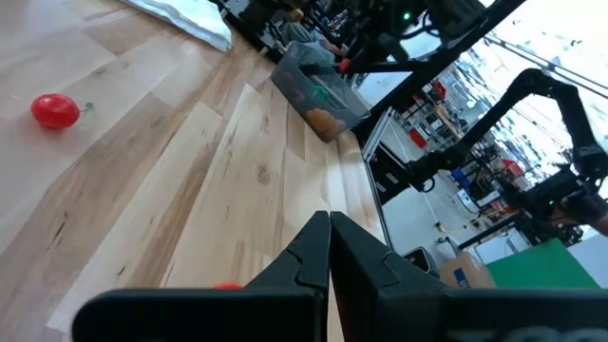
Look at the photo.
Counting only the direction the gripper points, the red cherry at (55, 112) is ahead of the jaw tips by 11.1 cm.
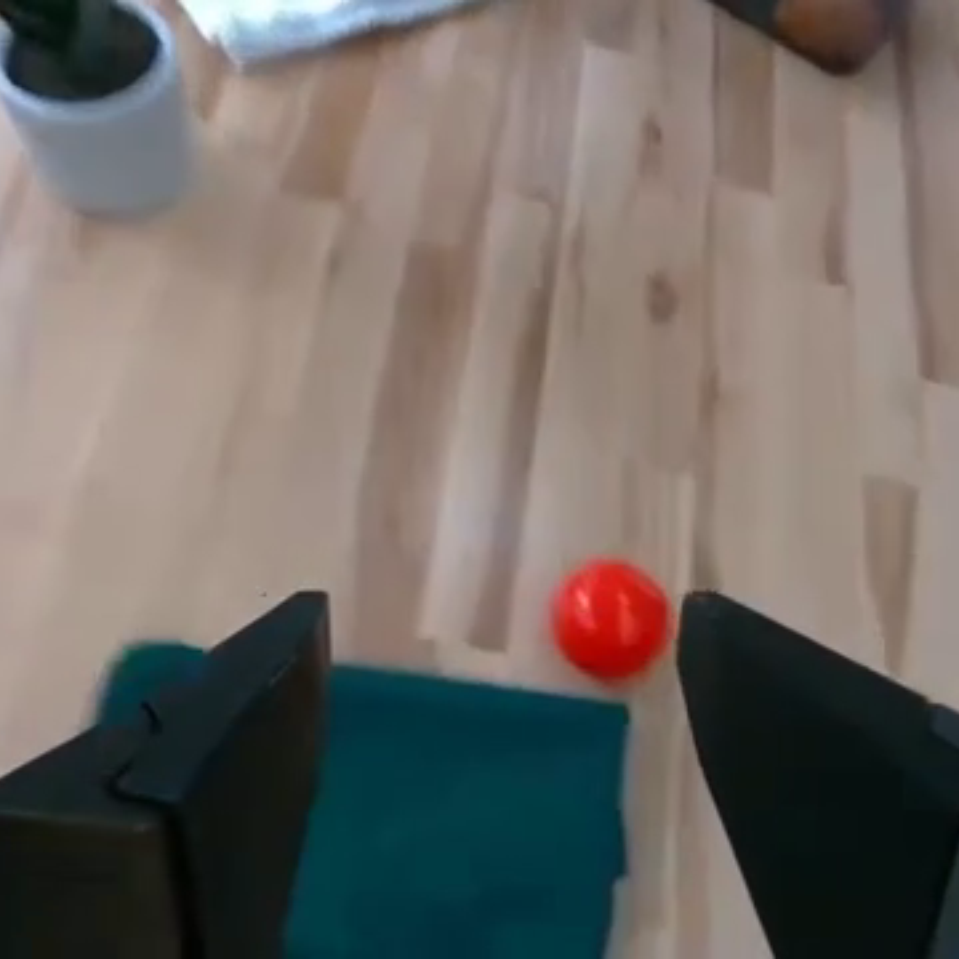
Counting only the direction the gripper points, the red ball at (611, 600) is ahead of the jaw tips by 26.6 cm.
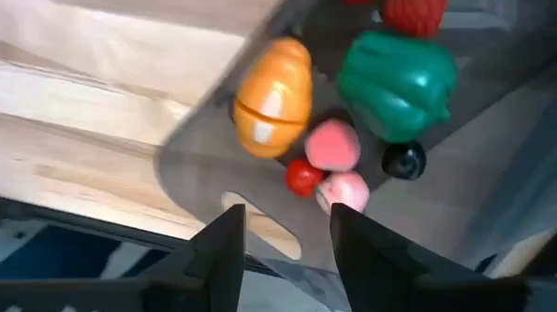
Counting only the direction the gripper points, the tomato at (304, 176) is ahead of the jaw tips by 8.9 cm.
